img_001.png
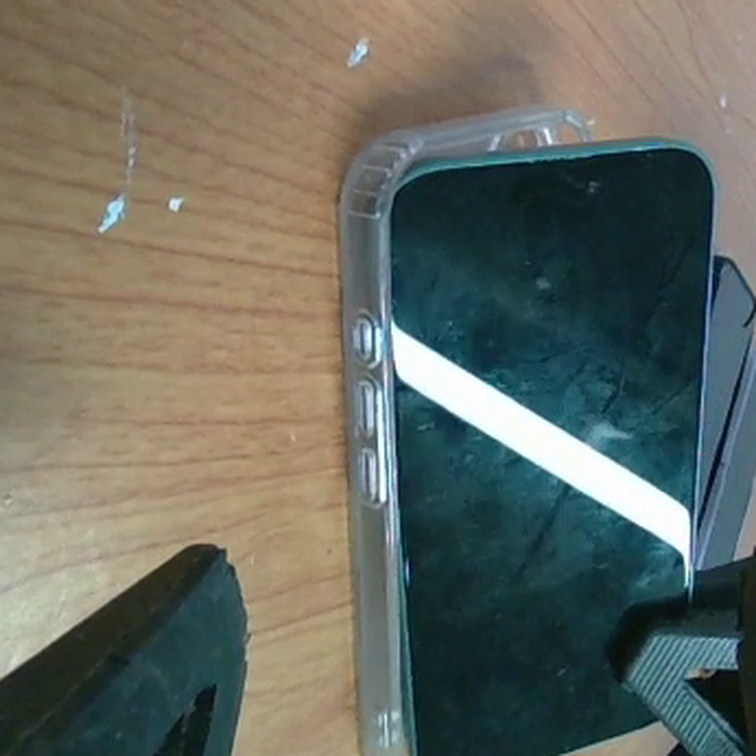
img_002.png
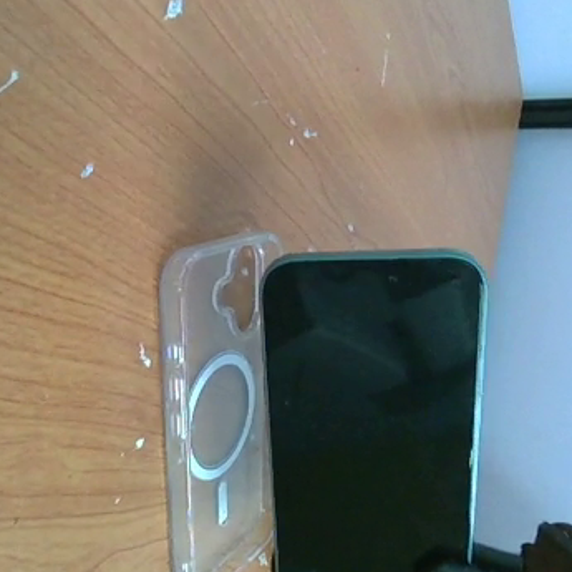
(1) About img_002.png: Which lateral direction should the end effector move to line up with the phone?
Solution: right
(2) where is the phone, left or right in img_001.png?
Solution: right
